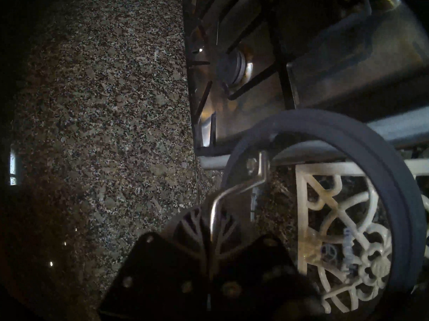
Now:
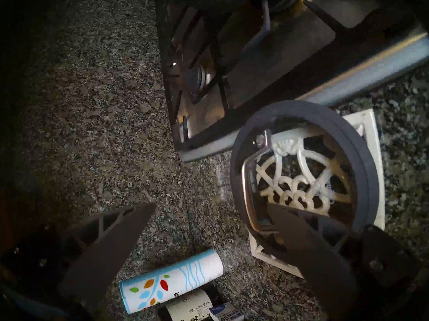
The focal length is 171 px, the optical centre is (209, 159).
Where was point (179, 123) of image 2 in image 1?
[203, 121]
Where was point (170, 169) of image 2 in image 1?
[185, 174]
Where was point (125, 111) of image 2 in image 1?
[137, 102]
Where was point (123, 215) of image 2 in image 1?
on the gripper
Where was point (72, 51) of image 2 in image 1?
[81, 27]
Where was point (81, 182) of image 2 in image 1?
[79, 185]
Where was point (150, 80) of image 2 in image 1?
[170, 68]
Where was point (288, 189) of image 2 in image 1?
[376, 240]
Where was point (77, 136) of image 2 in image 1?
[78, 128]
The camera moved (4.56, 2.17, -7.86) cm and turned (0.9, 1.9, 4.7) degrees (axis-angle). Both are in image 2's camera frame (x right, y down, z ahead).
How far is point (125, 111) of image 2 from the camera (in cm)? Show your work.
Match in image 1: (137, 102)
Lens distortion: small
Corrected for the turn = (137, 102) rotated by (-0.9, -1.9, -4.7) degrees = (126, 111)
Disparity in x = 126 - 125 = 1 px, too small to triangulate
Estimated depth ~ 45.9 cm
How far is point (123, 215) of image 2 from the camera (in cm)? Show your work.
Match in image 1: it moves with the camera, so can't triangulate
Estimated depth ~ 8.3 cm
